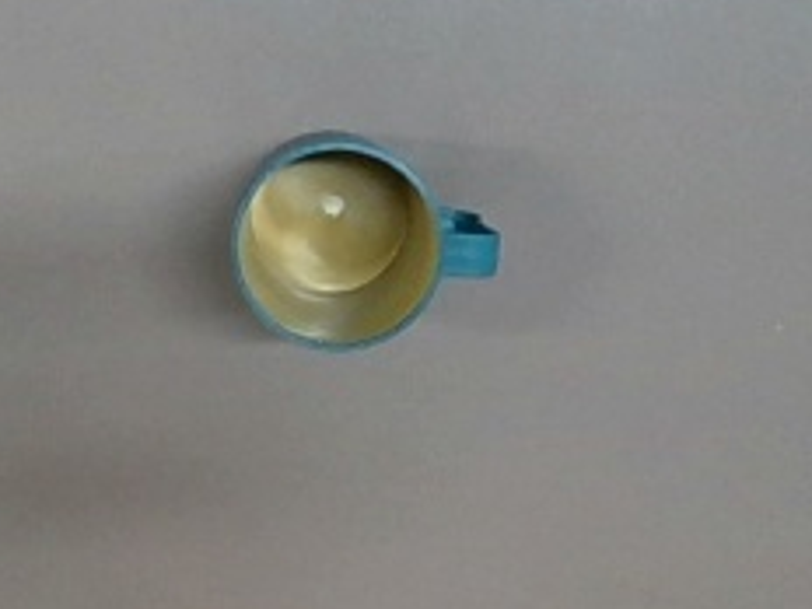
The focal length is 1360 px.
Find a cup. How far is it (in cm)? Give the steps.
Location: (341, 243)
Opposite edges: (291, 336), (412, 172)
Size in the image = sqrt((412 - 291)**2 + (336 - 172)**2) = 204 px
True size ~ 9.0 cm
Distance = focal length * true size / size in the image = 1360 * 9.0 / 204 = 60.0 cm
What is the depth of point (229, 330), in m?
0.627
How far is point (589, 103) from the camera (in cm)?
59.6
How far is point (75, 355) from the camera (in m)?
0.631
